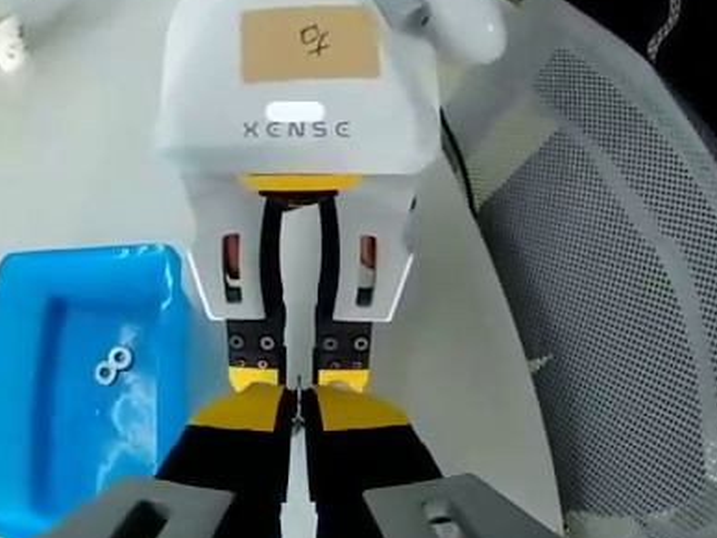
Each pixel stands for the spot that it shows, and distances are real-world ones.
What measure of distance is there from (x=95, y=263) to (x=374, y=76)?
0.189 metres

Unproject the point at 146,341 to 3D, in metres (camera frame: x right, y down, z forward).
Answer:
(-0.123, 0.047, 0.206)

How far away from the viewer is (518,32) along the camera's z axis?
25.4cm

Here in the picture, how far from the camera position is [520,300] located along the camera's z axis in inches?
11.25

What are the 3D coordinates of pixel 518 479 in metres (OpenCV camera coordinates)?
(0.100, 0.129, 0.197)

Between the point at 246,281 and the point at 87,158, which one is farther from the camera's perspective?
the point at 87,158

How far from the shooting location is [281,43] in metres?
0.061

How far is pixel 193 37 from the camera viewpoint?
6.2cm

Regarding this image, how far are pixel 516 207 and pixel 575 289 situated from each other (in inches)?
3.57

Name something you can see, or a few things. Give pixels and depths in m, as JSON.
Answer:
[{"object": "container", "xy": [48, 431], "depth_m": 0.164}]

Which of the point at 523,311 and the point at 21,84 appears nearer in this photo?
the point at 523,311

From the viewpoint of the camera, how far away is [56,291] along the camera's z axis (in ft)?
0.642

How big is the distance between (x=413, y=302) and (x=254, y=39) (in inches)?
8.05

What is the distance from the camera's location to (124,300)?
0.690 feet

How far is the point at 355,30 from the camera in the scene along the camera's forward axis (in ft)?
0.206

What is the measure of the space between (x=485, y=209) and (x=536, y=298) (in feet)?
0.327

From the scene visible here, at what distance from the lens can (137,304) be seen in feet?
0.698

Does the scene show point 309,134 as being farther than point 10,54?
No
